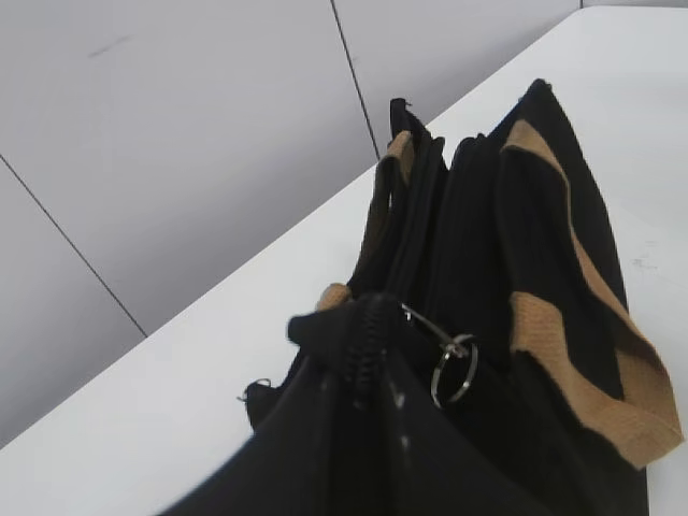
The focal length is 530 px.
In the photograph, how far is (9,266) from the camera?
494mm

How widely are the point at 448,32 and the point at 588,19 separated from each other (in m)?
0.157

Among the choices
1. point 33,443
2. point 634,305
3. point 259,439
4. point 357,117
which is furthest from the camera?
point 357,117

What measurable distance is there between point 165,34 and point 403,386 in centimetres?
49.4

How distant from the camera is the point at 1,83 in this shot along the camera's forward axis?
17.26 inches

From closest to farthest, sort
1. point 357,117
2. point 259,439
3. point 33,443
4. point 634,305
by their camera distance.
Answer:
point 259,439 < point 634,305 < point 33,443 < point 357,117

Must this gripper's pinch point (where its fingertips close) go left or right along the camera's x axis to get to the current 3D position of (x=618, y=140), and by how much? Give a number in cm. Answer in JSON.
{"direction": "right", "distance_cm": 22.8}

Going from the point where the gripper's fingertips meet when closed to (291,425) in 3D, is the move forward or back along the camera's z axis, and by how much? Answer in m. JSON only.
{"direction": "back", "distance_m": 0.036}

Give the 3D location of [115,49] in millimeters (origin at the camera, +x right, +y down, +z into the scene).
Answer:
(-209, -174, 480)

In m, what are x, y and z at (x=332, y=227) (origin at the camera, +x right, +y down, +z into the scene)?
(-0.014, -0.015, 0.507)

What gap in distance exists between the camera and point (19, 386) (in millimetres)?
533

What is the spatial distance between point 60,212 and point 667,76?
579 millimetres

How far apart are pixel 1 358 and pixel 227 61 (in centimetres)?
36.5

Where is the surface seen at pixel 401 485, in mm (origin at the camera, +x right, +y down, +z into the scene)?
(7, 31, 68)

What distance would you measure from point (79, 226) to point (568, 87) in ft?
1.646

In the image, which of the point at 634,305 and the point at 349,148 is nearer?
the point at 634,305

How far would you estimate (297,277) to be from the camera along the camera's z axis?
475 mm

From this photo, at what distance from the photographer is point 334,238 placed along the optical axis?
496 mm

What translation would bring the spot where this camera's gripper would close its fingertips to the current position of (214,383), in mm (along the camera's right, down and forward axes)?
(-108, 79, 300)

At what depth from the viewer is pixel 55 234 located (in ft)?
1.675

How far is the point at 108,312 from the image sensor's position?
56.8cm

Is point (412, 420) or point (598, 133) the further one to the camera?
point (598, 133)

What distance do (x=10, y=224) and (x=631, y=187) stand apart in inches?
20.85

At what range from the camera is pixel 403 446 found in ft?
0.253

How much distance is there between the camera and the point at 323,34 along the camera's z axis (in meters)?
0.585

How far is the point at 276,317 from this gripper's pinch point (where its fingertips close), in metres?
0.336

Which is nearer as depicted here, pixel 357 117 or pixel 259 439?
pixel 259 439
